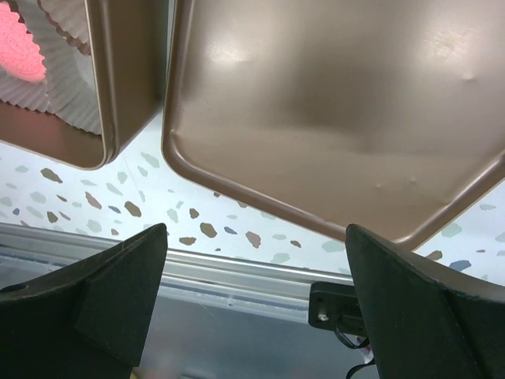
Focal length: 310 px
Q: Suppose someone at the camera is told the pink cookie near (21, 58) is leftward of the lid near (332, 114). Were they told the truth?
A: yes
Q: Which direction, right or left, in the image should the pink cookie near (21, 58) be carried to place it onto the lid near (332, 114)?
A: right
